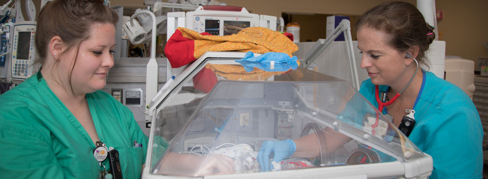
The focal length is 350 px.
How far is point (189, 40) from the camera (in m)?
1.22
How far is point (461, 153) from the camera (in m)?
0.80
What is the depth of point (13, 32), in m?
1.50
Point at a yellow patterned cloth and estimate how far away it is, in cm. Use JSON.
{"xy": [241, 41], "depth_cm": 119.3}
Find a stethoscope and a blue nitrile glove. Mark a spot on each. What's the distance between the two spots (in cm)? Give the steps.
Stethoscope: pixel (407, 118), depth ≈ 86.9 cm
Blue nitrile glove: pixel (266, 60), depth ≈ 110.8 cm
Offset across the image ≈ 37.2 cm
Depth offset = 110.8 - 86.9 = 23.9 cm
Straight-line distance = √(offset across the image² + depth offset²) = √(37.2² + 23.9²) = 44.2 cm
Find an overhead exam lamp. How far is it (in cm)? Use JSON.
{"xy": [151, 62], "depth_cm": 129.2}
